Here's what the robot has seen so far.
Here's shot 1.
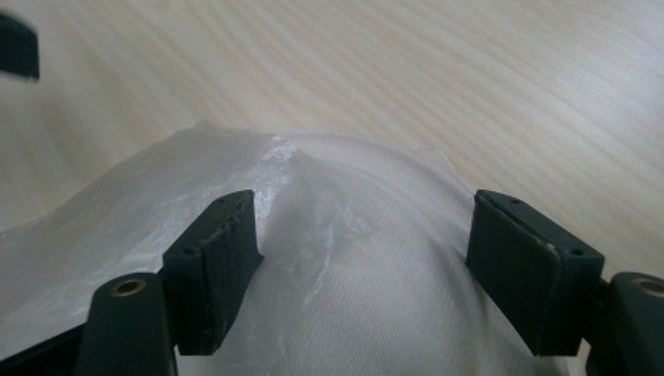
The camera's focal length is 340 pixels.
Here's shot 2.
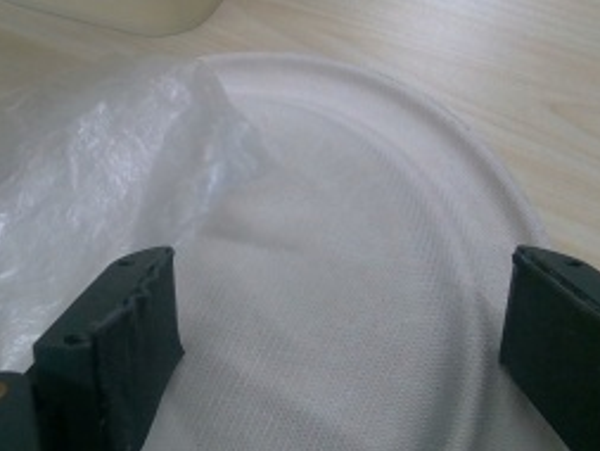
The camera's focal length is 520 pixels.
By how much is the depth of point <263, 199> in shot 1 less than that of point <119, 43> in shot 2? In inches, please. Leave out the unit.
2.8
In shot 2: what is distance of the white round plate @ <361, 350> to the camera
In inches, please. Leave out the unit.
5.2
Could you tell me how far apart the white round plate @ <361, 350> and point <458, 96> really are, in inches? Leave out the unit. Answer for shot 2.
5.1
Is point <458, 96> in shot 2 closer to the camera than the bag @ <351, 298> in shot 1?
no
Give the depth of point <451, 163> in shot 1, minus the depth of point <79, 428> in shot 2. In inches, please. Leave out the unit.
3.9
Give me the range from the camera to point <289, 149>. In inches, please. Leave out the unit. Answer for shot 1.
6.6
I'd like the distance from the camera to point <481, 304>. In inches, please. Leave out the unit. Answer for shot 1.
4.5
